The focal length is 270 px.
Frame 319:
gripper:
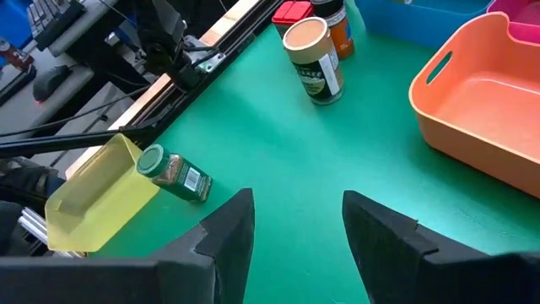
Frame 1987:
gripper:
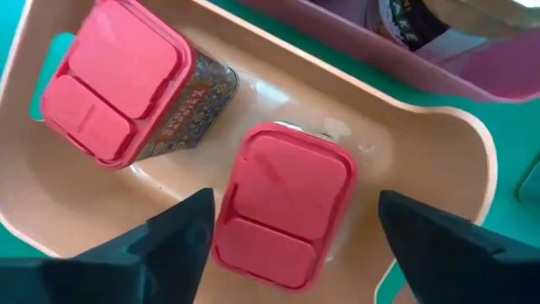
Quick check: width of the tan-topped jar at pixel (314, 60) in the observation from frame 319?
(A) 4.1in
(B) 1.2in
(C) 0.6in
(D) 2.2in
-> (D) 2.2in
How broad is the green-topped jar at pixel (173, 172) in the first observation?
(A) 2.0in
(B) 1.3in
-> (A) 2.0in
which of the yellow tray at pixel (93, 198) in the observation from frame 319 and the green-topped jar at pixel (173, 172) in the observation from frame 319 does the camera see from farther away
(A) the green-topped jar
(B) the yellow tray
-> (B) the yellow tray
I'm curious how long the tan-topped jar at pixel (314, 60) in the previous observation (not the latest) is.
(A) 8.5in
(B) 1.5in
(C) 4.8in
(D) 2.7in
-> (C) 4.8in
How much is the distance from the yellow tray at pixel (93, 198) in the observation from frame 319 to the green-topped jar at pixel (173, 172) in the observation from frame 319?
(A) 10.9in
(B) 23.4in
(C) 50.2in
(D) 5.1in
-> (A) 10.9in
